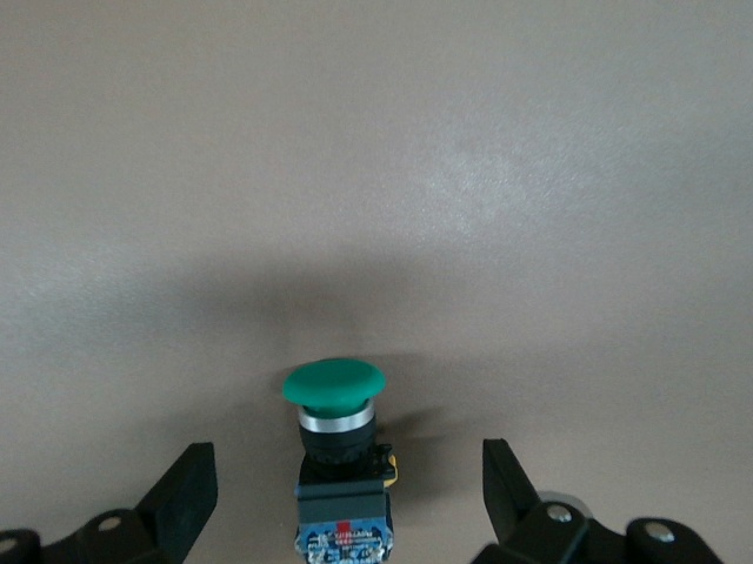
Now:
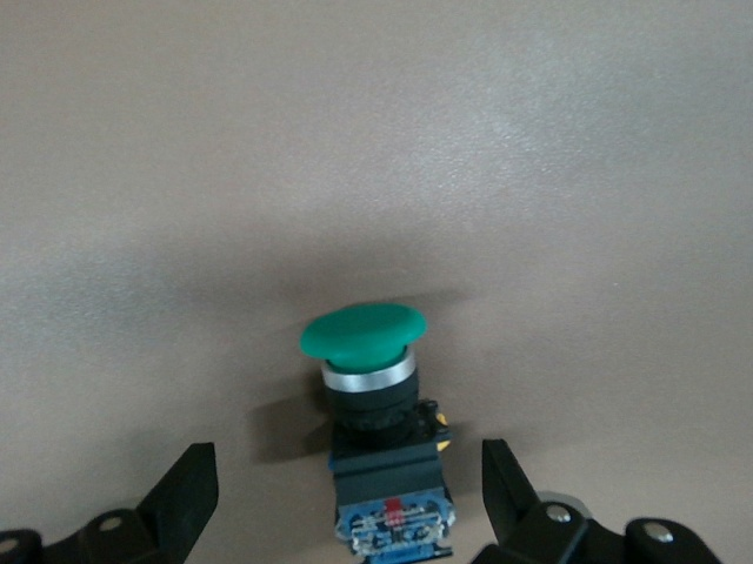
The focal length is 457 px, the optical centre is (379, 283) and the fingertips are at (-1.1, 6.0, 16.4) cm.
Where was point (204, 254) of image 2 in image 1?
[204, 284]
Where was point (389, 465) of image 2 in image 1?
[343, 494]
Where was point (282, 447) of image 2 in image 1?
[260, 469]
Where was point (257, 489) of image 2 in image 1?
[236, 502]
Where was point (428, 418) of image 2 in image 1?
[381, 459]
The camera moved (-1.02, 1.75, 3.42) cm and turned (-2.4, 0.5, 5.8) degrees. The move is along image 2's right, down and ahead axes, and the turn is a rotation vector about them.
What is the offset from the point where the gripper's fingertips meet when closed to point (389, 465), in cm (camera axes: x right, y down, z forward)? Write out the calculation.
Same point in image 1: (343, 494)
Lens distortion: small
Corrected for the turn = (343, 494) rotated by (2.4, -0.5, -5.8) degrees = (360, 474)
Shift in x = 360 − 389 = -29 px
Pixels from centre = 360 − 379 = -19 px
Depth = (focal length × move right − pixels from centre × move ahead) / shift = (457 × (-1.02) − (-19) × 3.42) / (-29) = (-466.14 − (-64.98)) / (-29) = -401.16 / (-29) = 13.8 cm
Right of the camera = (x − centre x) × depth / focal length = (389 − 379) × 13.8 / 457 = 0.3 cm
Down from the camera = (y − centre y) × depth / focal length = (465 − 283) × 13.8 / 457 = 5.5 cm
From the fingertips = (right, down, depth) − fingertips = (0.3, 5.5, 13.8) − (-1.1, 6.0, 16.4) = (1.4, -0.5, -2.6) cm
Between the fingers? maybe
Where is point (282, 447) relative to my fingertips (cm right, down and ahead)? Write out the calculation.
Same point in image 1: (260, 469)
Lens distortion: small, but the shift is too small to rely on once the turn is undone
Depth ≈ 16.2 cm
Right of the camera = (x − centre x) × depth / focal length = (282 − 379) × 16.2 / 457 = -3.4 cm
Down from the camera = (y − centre y) × depth / focal length = (447 − 283) × 16.2 / 457 = 5.8 cm
From the fingertips = (right, down, depth) − fingertips = (-3.4, 5.8, 16.2) − (-1.1, 6.0, 16.4) = (-2.3, -0.2, -0.2) cm
Between the fingers? maybe
